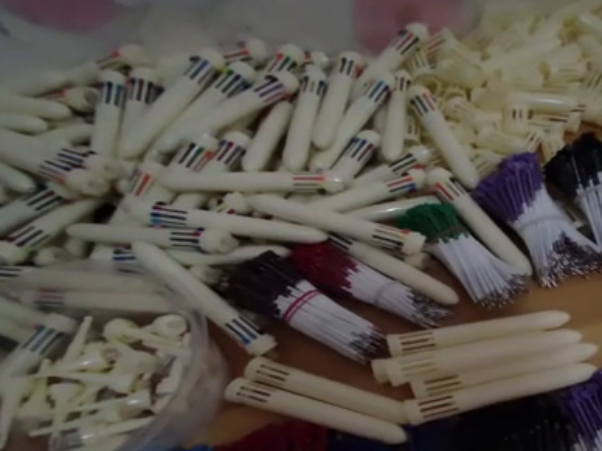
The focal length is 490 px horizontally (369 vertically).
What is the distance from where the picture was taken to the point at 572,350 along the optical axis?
0.250 m

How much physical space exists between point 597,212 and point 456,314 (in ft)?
0.427

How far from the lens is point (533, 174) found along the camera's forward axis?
1.063 feet

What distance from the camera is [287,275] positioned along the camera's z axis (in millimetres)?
329

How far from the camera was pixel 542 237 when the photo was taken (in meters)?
0.298

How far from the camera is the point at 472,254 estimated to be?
309mm

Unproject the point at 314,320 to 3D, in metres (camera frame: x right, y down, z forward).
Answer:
(0.007, 0.078, 0.306)

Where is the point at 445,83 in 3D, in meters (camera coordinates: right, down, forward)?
(0.121, -0.153, 0.433)

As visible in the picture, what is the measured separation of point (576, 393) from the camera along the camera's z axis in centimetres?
23.6

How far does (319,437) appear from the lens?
0.272 metres

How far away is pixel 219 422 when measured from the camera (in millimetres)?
307

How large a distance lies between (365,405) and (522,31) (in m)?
0.411

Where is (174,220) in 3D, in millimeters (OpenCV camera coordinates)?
(-78, 0, 358)

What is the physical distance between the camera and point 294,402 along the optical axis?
0.286 meters

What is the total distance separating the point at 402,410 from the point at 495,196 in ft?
0.653
